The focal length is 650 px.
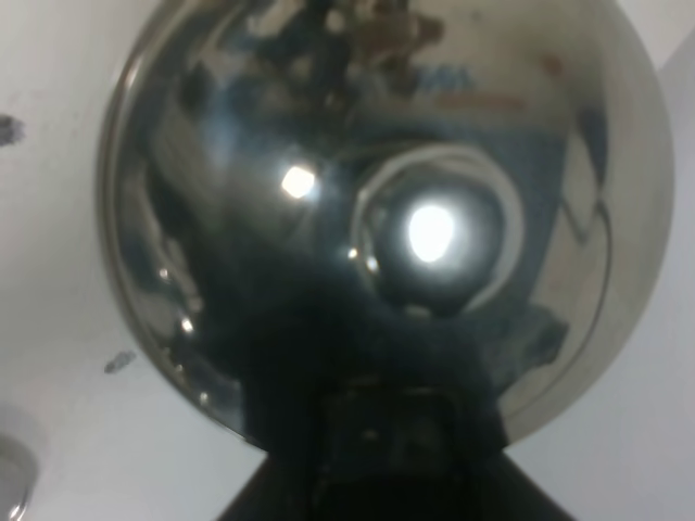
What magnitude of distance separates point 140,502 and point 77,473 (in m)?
0.06

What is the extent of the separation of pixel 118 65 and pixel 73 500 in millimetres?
216

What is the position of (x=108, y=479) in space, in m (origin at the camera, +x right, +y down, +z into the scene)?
(-0.111, 0.101, 0.309)

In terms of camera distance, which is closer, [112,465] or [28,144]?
[28,144]

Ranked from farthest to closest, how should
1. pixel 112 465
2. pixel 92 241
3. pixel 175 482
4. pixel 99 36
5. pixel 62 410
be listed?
pixel 175 482 > pixel 112 465 > pixel 62 410 > pixel 92 241 > pixel 99 36

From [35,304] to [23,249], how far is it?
24 millimetres

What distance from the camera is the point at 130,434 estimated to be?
0.968 feet

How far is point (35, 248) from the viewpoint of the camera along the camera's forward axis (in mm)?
204

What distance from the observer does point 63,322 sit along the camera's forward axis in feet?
0.76

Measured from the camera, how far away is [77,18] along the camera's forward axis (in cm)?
16.6

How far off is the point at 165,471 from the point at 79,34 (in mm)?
233

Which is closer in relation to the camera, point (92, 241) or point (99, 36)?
point (99, 36)

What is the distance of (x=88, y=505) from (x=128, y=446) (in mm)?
42

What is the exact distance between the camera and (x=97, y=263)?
221 millimetres

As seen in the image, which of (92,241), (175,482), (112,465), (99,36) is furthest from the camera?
(175,482)

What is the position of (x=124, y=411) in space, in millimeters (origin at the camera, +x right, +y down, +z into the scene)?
(-95, 63, 281)

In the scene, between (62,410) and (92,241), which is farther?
(62,410)

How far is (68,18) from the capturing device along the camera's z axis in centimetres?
16.4

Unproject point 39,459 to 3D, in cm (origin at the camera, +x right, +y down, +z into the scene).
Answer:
(-12.6, 8.0, 27.1)

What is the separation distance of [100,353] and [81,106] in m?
0.10

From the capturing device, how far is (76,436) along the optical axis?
274 mm

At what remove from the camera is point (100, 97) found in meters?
0.18

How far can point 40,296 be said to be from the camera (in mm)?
217
